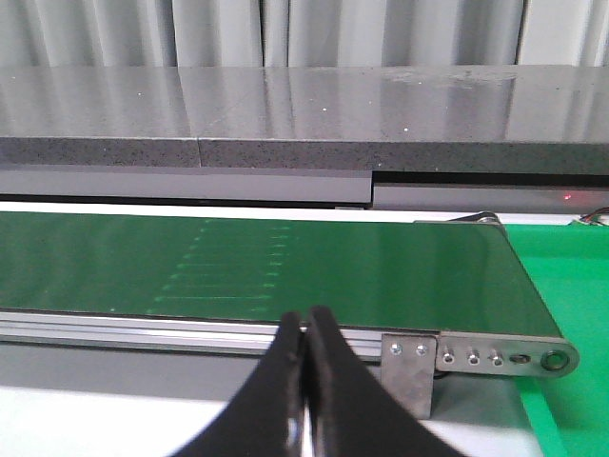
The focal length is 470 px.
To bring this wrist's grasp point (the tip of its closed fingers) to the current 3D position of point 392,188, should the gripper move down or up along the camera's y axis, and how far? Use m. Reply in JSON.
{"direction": "up", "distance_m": 0.069}

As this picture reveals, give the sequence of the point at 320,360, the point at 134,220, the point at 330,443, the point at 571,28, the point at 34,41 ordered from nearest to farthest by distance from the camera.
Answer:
1. the point at 330,443
2. the point at 320,360
3. the point at 134,220
4. the point at 571,28
5. the point at 34,41

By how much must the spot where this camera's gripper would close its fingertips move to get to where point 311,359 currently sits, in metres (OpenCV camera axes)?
(-0.001, -0.005, -0.028)

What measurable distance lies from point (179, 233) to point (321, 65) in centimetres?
88.2

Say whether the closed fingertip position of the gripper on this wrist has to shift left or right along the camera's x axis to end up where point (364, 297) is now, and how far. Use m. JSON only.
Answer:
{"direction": "right", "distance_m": 0.041}

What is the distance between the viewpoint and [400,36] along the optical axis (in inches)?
44.54

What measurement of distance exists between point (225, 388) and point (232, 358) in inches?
1.18

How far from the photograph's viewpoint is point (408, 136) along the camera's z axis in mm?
577

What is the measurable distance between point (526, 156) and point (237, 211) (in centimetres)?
35.8

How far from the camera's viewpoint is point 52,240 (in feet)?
1.336

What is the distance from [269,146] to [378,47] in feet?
2.159

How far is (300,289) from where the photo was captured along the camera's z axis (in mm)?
332

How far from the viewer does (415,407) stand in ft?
1.019

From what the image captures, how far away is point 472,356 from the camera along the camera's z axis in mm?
284

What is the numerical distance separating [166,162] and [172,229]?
0.211 m

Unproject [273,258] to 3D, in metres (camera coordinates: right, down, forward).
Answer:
(-0.022, 0.033, 0.372)

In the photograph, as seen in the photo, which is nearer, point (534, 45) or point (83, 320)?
point (83, 320)

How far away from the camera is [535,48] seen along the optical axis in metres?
1.079

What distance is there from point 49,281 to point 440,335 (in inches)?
10.97

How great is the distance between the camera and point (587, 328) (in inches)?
15.33

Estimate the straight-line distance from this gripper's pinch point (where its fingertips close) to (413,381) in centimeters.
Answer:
21.0

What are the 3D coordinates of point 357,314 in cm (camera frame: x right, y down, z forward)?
(3.6, 6.3, 30.5)

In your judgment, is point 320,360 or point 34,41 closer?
point 320,360

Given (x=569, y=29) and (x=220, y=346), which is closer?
(x=220, y=346)

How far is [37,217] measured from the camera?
44.7cm

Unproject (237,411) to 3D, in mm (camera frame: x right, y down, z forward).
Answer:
(-10, 30, 72)

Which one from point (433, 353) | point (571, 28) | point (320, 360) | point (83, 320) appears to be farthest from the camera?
point (571, 28)
